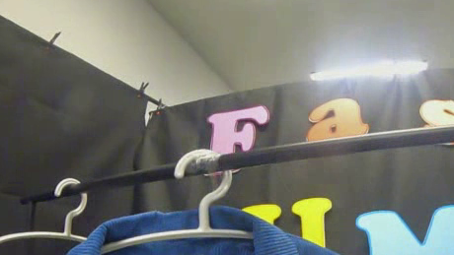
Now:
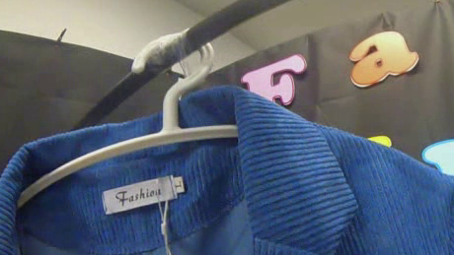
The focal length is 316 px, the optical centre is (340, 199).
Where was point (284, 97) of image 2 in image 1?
[245, 146]
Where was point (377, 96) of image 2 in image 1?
[326, 160]
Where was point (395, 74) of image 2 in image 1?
[345, 141]
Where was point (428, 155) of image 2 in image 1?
[361, 221]
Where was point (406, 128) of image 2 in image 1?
[346, 194]
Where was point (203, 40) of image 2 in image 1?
[228, 165]
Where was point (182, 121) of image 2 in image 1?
[211, 223]
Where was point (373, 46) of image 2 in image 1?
[331, 111]
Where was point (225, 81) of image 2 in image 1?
[193, 116]
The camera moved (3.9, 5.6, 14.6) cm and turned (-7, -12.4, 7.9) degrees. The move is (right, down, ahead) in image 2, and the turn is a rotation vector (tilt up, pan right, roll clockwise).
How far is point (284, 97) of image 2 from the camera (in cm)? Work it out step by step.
Match in image 1: (245, 146)
Lens distortion: too large to triangulate
Depth ≈ 102.3 cm
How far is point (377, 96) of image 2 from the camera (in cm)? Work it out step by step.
Match in image 1: (326, 160)
Lens distortion: too large to triangulate
Depth ≈ 88.9 cm
